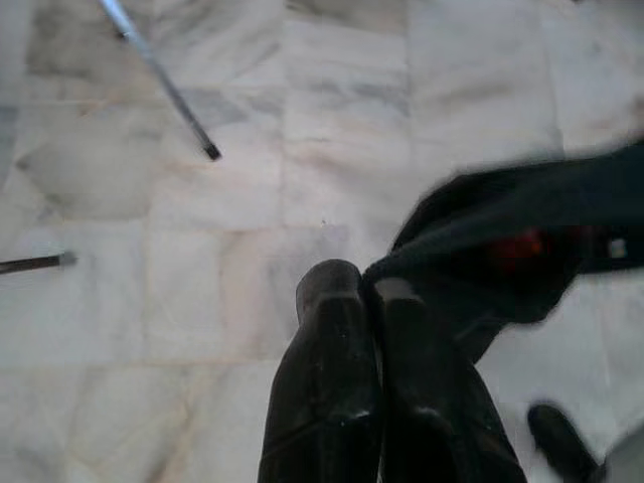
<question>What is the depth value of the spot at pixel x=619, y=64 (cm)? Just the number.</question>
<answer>92.9</answer>
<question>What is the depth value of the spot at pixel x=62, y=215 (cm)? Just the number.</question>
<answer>83.5</answer>
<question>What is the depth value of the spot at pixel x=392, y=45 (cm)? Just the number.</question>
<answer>96.7</answer>
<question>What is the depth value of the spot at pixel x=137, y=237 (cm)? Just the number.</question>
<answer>81.3</answer>
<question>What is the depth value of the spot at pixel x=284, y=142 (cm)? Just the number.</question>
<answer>88.0</answer>
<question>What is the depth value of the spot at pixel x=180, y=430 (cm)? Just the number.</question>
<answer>68.8</answer>
